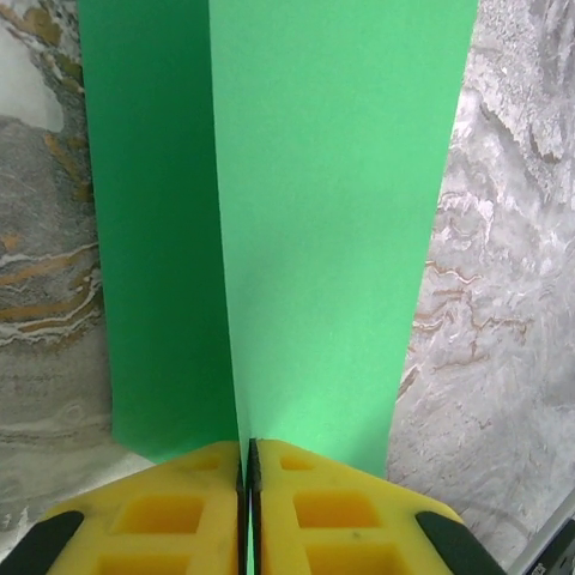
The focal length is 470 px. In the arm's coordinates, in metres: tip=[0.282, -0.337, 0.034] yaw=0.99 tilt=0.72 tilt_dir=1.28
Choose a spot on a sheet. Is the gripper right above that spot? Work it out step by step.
Sheet: at (333, 216)
Spot straight below the gripper: (210, 436)
Offset right in the picture ≈ 0.036 m
Offset up in the picture ≈ 0.045 m
Picture right, in the arm's axes = (cos(yaw), sin(yaw)) = (cos(0.99), sin(0.99)) = (0.549, 0.836)
Picture up, in the arm's axes = (-sin(yaw), cos(yaw)) = (-0.836, 0.549)
Move = offset right × picture right + offset up × picture up = 0.036 × (0.549, 0.836) + 0.045 × (-0.836, 0.549) = (-0.018, 0.055) m
Goal = tip + move = (0.282, -0.337) + (-0.018, 0.055) = (0.264, -0.282) m
Length of the move = √((-0.018)² + 0.055²) = 0.058 m
Lined up (within 0.02 m)? 0.058 ≥ 0.02, so no
